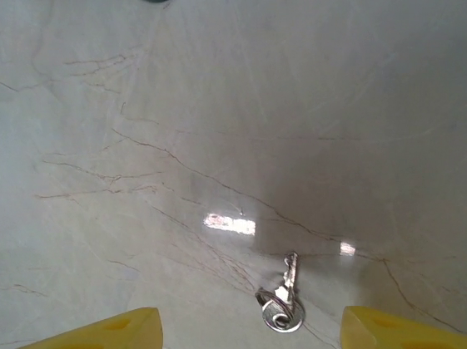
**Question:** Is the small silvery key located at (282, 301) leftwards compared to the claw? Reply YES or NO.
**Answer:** NO

